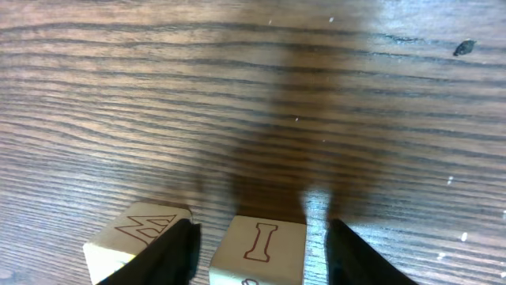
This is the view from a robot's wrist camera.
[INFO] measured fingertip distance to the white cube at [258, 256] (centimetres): 1.0
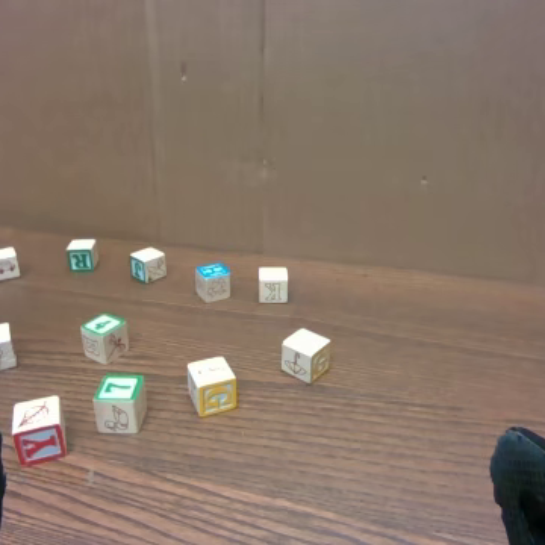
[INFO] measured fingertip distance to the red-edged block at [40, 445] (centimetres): 28.1
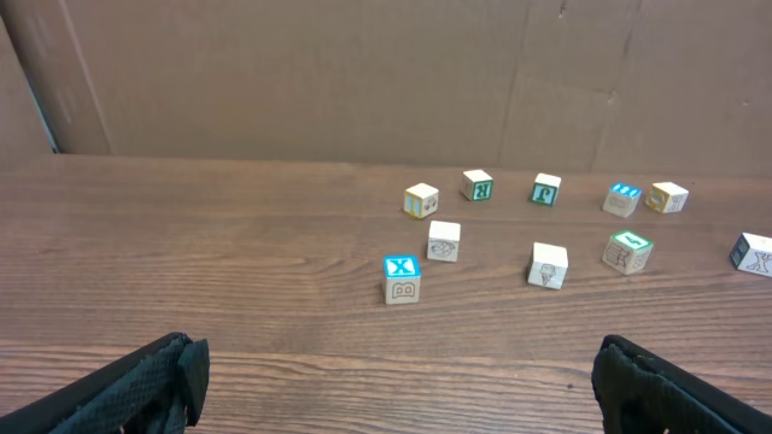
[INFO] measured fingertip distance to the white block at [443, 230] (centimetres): 30.9
